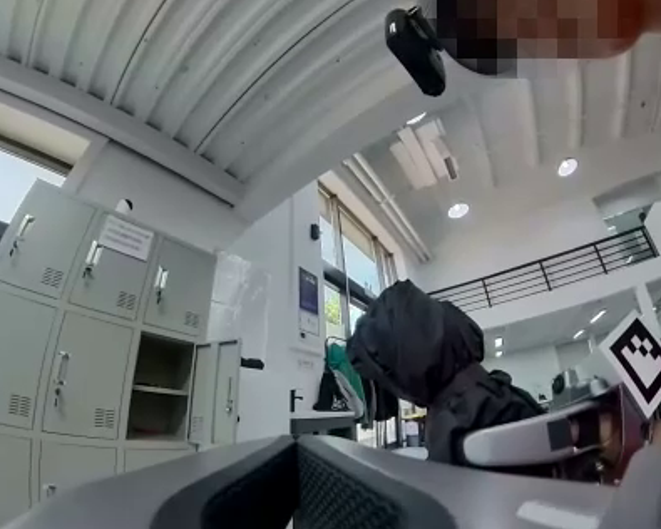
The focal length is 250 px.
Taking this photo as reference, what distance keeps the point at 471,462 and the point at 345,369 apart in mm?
2517

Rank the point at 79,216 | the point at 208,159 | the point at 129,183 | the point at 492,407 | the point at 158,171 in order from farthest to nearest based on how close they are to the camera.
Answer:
1. the point at 208,159
2. the point at 158,171
3. the point at 129,183
4. the point at 79,216
5. the point at 492,407

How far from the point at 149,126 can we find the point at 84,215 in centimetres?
122.3

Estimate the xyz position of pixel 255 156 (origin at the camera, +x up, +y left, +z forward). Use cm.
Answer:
(91.0, 59.8, 201.1)

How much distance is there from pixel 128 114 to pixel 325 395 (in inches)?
111.87

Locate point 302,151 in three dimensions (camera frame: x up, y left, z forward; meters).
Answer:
(0.828, 0.192, 1.812)

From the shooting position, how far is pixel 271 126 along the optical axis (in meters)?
1.817

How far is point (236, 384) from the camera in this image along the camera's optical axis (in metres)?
0.810

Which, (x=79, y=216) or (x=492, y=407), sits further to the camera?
(x=79, y=216)

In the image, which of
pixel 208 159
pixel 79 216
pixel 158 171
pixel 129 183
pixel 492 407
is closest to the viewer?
pixel 492 407

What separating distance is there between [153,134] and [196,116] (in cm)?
35.1

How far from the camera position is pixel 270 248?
7.885ft

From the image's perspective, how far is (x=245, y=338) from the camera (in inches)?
51.67

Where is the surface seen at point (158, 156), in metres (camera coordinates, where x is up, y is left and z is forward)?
(0.851, 1.226, 1.594)

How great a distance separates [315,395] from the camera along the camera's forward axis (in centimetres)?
213.6

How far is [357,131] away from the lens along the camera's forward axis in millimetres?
1677

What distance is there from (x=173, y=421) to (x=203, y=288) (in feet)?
2.327

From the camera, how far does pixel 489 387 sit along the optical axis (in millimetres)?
162

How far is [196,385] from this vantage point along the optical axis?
0.867 metres

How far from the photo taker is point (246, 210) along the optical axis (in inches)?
85.36

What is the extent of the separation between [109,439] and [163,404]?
1.795 ft

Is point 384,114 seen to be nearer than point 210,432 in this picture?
No

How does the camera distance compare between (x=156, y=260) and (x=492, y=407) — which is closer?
(x=492, y=407)
